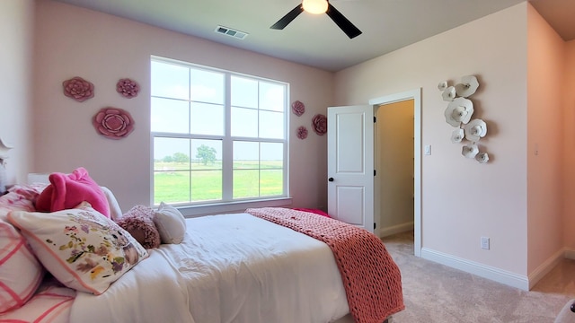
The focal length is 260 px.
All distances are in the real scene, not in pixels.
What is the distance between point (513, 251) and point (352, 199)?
183cm

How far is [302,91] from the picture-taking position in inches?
161

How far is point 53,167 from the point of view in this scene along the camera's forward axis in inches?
97.7

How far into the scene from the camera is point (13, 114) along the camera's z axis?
1.99m

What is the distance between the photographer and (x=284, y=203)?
388 cm

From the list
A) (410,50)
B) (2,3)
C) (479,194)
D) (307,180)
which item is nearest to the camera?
(2,3)

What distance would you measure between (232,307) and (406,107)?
4272mm

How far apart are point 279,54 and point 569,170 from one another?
151 inches

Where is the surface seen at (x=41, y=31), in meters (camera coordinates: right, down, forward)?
(-2.26, -1.19, 2.43)

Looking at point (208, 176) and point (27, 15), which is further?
point (208, 176)

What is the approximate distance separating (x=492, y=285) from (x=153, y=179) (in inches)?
142

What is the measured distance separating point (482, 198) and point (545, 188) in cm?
71

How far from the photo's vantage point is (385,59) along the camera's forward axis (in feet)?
11.9

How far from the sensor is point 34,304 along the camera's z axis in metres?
0.90

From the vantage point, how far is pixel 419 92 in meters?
3.21

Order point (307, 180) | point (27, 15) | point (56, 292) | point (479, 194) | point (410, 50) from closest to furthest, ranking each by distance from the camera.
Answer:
point (56, 292), point (27, 15), point (479, 194), point (410, 50), point (307, 180)

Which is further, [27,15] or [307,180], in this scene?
[307,180]

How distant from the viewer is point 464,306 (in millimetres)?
2104

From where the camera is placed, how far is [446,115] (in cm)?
289

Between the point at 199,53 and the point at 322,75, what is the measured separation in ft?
6.51

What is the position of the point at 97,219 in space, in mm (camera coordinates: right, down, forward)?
(-847, 258, 1175)

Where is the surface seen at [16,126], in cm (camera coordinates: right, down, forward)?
(-210, -27, 205)
